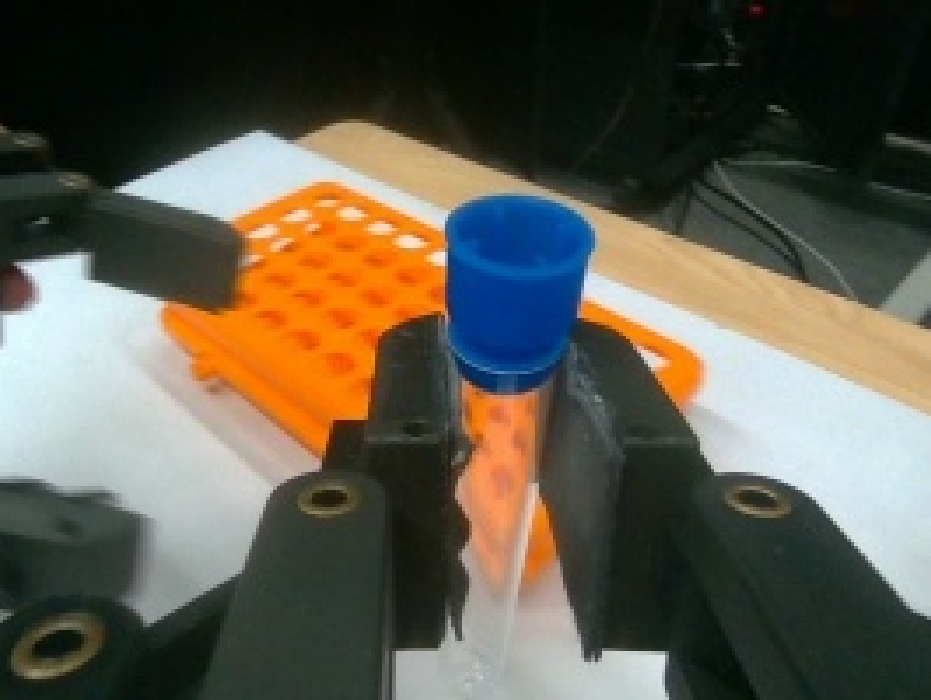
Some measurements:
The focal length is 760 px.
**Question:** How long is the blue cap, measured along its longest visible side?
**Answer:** 20 mm.

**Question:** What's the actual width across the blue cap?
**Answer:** 13 mm.

